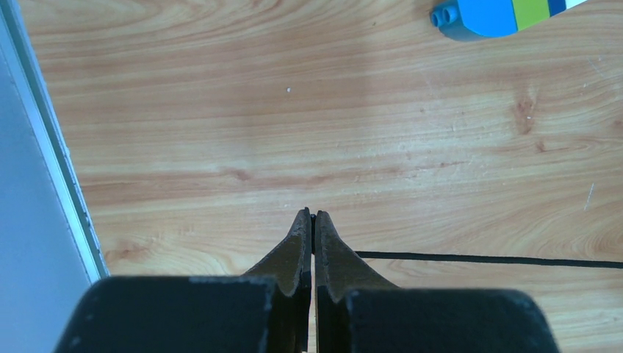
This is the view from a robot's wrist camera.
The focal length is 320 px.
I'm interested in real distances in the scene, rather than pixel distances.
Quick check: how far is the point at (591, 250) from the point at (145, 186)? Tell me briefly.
It's about 0.366 m.
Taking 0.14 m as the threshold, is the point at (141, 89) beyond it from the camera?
yes
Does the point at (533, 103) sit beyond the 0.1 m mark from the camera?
yes
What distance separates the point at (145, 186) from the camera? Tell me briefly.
About 0.225 m.
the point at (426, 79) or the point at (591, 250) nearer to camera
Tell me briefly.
Going with the point at (426, 79).
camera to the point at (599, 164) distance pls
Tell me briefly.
About 0.246 m from the camera.
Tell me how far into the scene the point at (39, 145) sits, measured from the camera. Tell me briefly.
I'd say 0.217 m.
